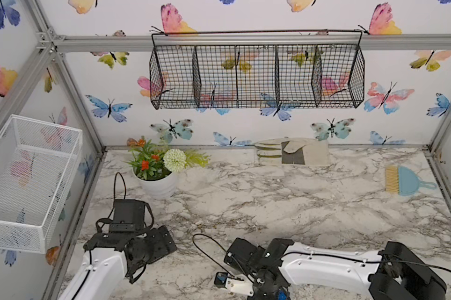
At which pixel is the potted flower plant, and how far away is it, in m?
(155, 167), 0.986 m
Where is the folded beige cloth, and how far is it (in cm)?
(299, 151), 122.3 cm
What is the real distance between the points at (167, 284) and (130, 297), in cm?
9.6
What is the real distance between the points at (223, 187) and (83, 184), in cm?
48.7
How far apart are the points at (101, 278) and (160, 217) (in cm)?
52.2
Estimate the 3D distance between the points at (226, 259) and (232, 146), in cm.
60.5
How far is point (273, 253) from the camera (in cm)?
65.6
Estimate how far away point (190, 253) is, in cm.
97.8
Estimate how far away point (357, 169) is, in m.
1.178
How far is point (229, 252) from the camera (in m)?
0.715
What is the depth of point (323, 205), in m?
1.085
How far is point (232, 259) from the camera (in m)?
0.729
